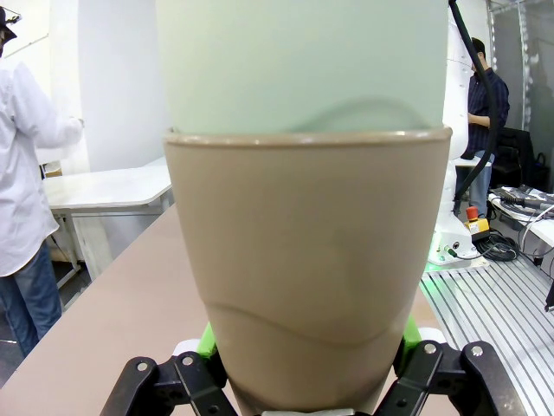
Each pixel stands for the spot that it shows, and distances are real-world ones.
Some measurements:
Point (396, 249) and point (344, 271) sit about 1.3 cm from each other.
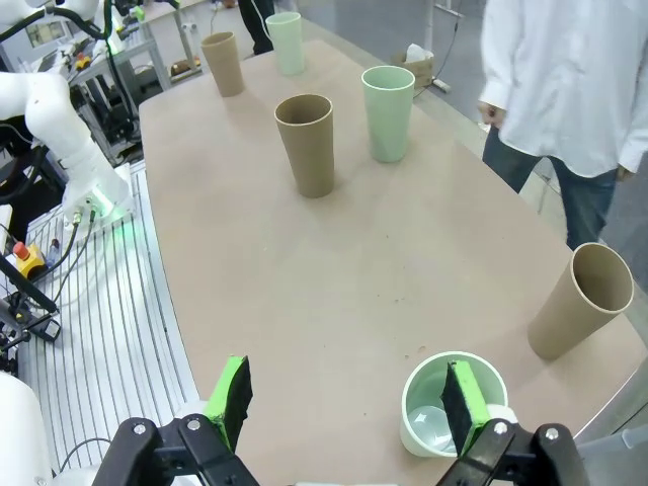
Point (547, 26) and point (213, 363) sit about 81.4 cm from each other.
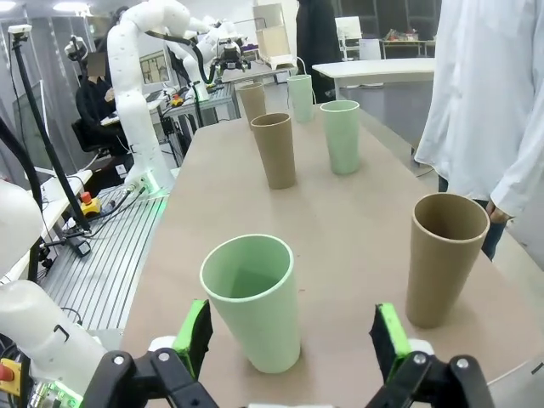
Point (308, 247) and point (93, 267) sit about 70.9 cm from each other.
